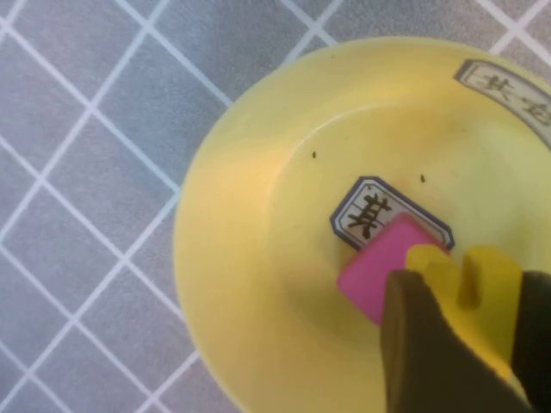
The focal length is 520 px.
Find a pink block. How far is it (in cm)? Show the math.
Location: (372, 268)
Opposite edges: (355, 305), (416, 223)
Apparent size = sqrt((416 - 355)^2 + (305 - 223)^2) = 102 px
Physical size: about 3.3 cm
Depth = focal length * physical size / apparent size = 520 * 3.3 / 102 = 16.8 cm
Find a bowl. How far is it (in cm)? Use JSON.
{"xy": [250, 240], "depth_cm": 18.3}
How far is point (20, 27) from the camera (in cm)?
20.6
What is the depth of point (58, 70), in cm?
20.5
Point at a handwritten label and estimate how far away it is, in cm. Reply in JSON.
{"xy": [367, 211], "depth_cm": 17.9}
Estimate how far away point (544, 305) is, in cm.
10.5
